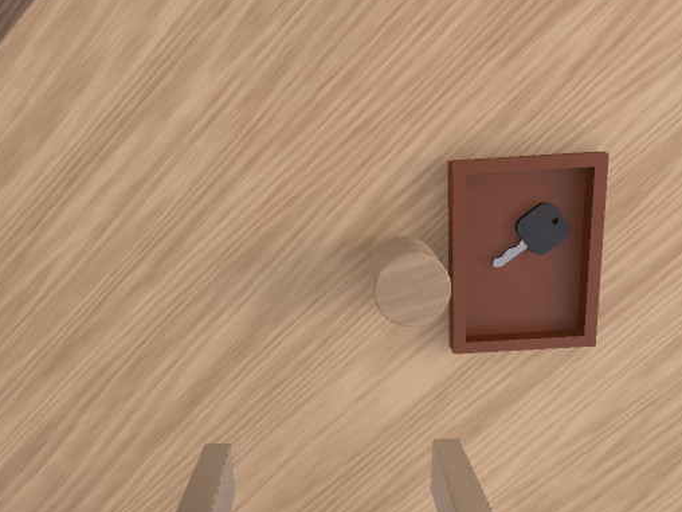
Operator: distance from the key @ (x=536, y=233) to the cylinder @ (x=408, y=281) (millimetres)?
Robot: 87 millimetres.
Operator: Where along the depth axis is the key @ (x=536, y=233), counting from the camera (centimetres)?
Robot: 28.2 centimetres.
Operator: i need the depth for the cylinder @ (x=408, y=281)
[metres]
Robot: 0.254 metres.
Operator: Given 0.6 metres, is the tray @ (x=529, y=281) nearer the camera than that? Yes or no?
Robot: Yes.
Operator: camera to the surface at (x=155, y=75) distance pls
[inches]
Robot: 10.4 inches.
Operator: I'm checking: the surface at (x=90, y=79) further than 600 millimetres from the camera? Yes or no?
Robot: No.
